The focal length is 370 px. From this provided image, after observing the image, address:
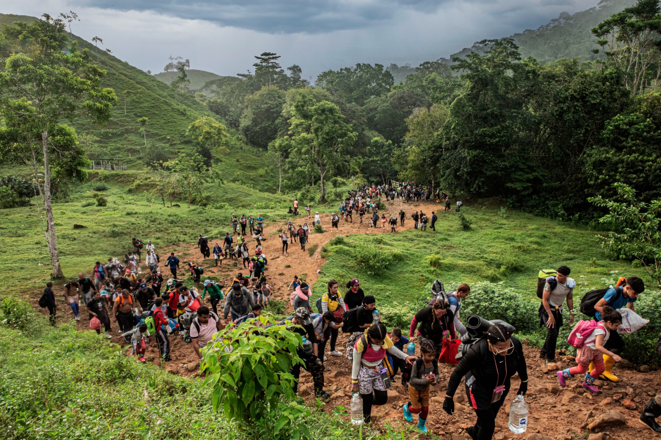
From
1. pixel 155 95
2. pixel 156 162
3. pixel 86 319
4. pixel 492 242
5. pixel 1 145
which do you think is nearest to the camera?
pixel 86 319

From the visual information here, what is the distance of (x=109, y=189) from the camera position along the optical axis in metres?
34.4

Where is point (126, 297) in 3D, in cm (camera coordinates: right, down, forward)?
(-454, 173, 823)

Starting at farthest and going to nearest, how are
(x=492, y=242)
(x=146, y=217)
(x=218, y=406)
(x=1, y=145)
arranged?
(x=146, y=217)
(x=492, y=242)
(x=1, y=145)
(x=218, y=406)

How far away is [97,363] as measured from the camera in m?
5.83

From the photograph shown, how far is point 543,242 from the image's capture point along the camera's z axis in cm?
1806

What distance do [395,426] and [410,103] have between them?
56392mm

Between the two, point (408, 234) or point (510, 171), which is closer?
point (408, 234)

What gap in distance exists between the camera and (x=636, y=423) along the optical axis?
386cm

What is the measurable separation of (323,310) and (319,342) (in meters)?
0.64

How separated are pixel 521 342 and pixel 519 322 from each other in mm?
1206

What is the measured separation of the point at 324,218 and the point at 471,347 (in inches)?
797

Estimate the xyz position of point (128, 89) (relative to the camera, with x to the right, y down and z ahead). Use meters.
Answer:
(-34.06, -21.96, 62.85)

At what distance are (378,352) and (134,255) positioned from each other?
12984 mm

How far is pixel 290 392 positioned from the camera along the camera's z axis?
3.47 meters

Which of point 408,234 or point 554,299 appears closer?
point 554,299

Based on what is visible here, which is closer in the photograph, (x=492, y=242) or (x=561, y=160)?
(x=492, y=242)

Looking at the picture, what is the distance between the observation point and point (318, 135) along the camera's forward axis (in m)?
30.4

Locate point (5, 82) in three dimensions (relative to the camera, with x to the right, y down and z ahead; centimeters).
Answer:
(-1037, -439, 1197)

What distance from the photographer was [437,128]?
34096mm

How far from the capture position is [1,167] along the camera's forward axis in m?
32.9

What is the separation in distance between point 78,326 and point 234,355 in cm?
838

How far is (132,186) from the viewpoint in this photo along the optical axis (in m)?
35.3
